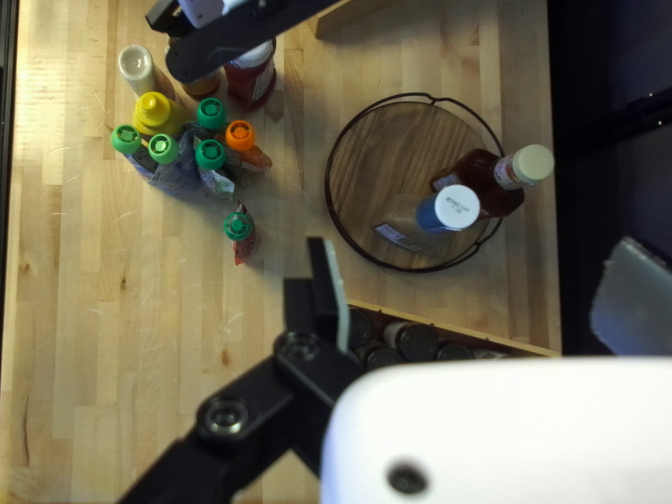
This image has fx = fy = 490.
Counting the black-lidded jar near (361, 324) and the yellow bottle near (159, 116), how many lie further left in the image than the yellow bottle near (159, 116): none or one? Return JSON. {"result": "none"}
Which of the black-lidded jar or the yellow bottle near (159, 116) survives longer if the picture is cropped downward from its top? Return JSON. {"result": "the black-lidded jar"}
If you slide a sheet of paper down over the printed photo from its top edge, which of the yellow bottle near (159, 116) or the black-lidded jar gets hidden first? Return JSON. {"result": "the yellow bottle"}
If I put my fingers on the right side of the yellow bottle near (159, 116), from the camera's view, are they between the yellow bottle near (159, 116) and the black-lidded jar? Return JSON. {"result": "yes"}
